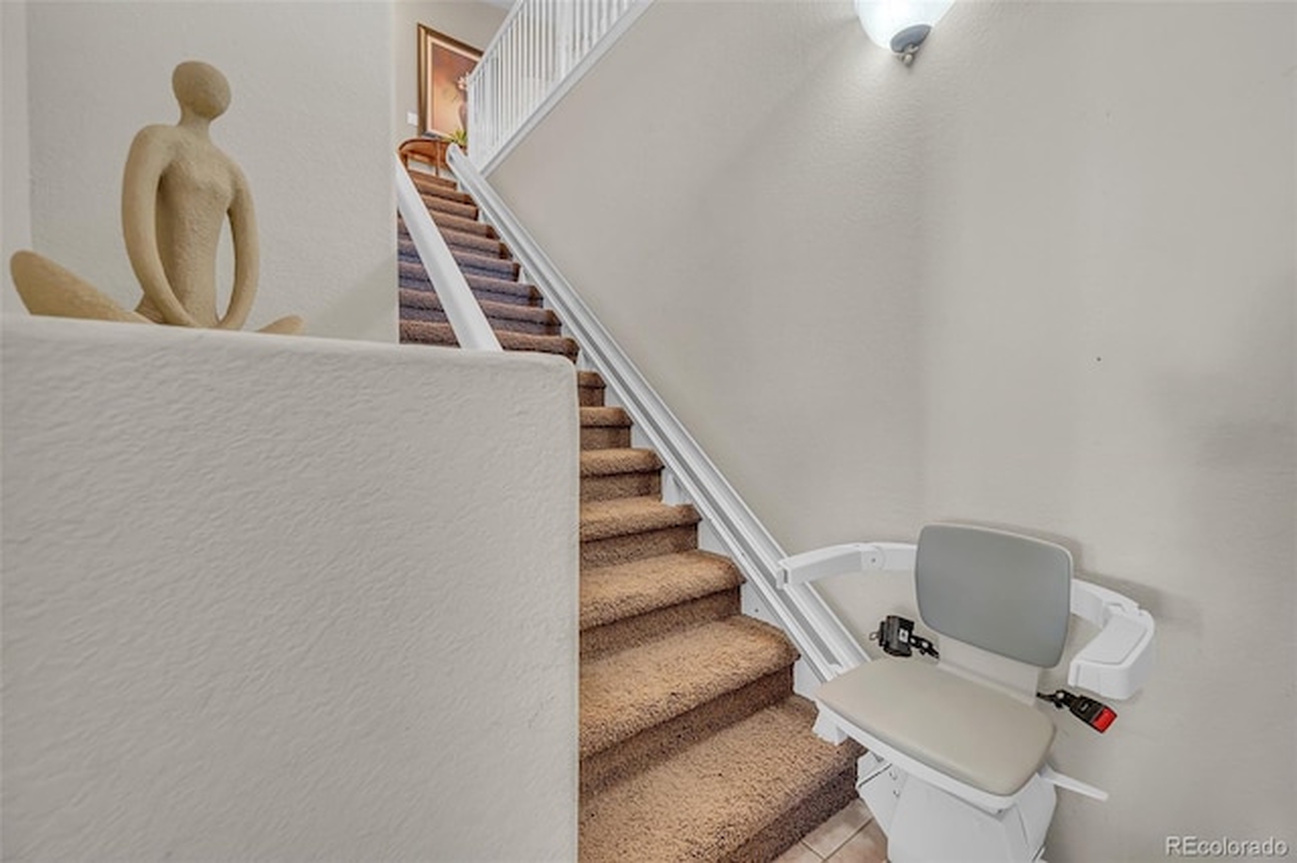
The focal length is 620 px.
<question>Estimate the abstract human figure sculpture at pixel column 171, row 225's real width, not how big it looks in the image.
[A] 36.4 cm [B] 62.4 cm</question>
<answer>A</answer>
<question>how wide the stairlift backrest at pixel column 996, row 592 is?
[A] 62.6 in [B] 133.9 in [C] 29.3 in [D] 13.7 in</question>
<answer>D</answer>
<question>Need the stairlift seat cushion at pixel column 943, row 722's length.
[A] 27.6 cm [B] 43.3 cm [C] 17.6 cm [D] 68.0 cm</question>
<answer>B</answer>
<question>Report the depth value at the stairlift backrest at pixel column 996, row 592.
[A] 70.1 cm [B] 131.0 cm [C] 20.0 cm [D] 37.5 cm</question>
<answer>B</answer>
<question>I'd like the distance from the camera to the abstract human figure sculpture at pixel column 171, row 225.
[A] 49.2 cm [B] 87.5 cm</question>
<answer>B</answer>
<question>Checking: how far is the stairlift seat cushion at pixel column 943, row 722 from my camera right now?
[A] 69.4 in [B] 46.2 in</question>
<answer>B</answer>
